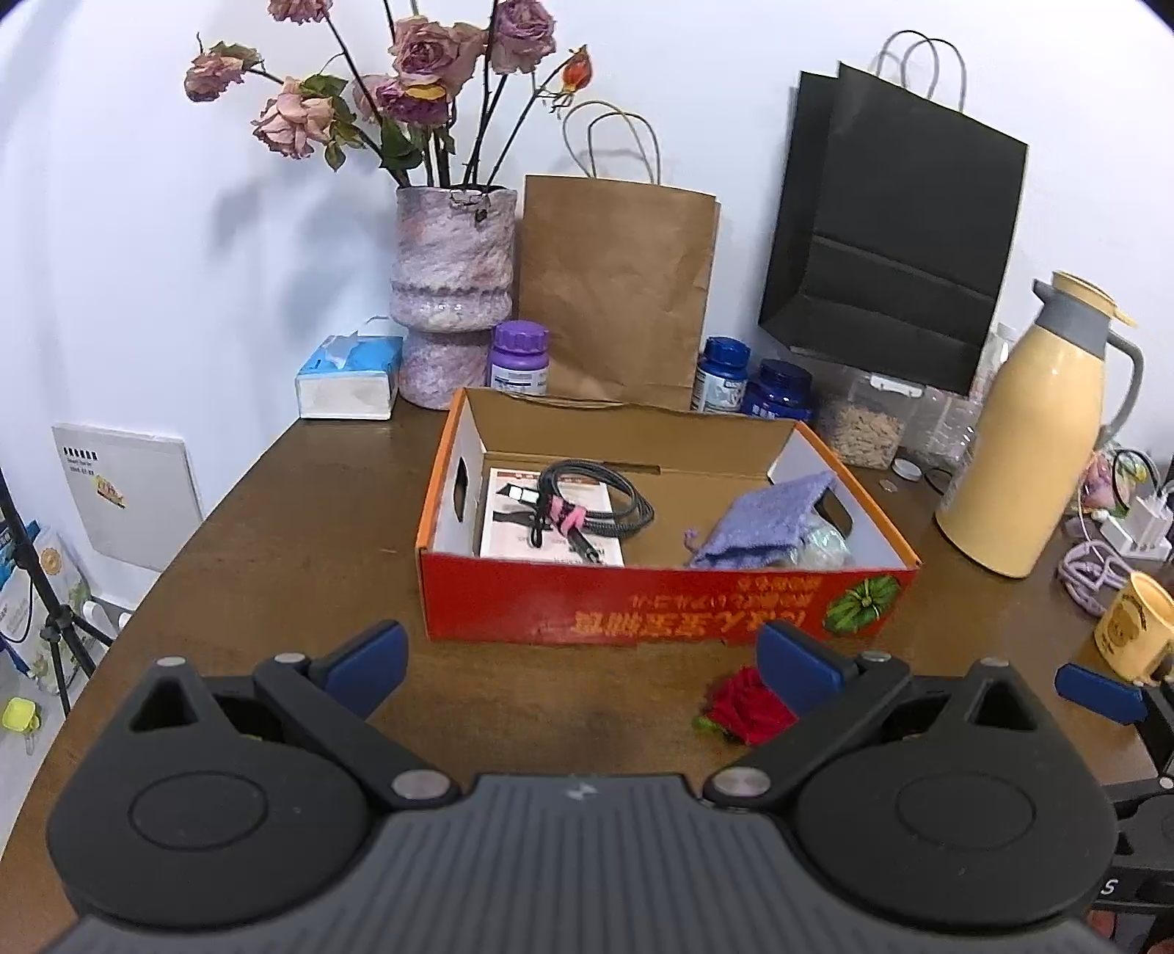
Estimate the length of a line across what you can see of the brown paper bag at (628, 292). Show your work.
Actual span ≈ 20.5 cm
Opposite edges: (519, 280), (706, 301)
Span in pixels = √((706 − 519)² + (301 − 280)²) = 188 px
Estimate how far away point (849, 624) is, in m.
0.349
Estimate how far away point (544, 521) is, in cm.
37.6
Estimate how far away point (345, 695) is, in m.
0.102
